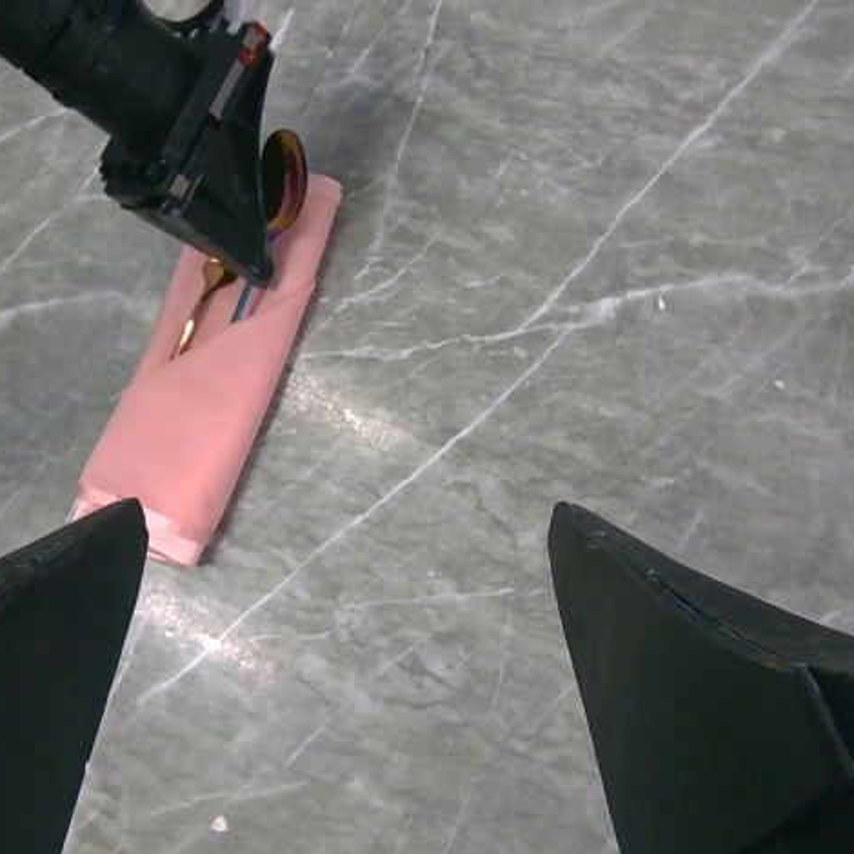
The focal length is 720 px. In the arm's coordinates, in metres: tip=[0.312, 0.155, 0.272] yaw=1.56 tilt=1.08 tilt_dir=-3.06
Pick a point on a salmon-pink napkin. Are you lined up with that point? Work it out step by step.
Salmon-pink napkin: at (175, 446)
Spot straight below the gripper: (438, 557)
Error right in the image ≈ -0.148 m
Error up in the image ≈ 0.061 m
Image right, in the arm's axes = (cos(yaw), sin(yaw)) = (cos(1.56), sin(1.56)) = (0.011, 1.000)
Image up, in the arm's axes = (-sin(yaw), cos(yaw)) = (-1.000, 0.011)
Move = error right × image right + error up × image up = -0.148 × (0.011, 1.000) + 0.061 × (-1.000, 0.011) = (-0.063, -0.147) m
Target = tip + move = (0.312, 0.155) + (-0.063, -0.147) = (0.249, 0.008) m
Distance to move = √((-0.063)² + (-0.147)²) = 0.160 m
Lined up (within 0.02 m)? 0.160 ≥ 0.02, so no
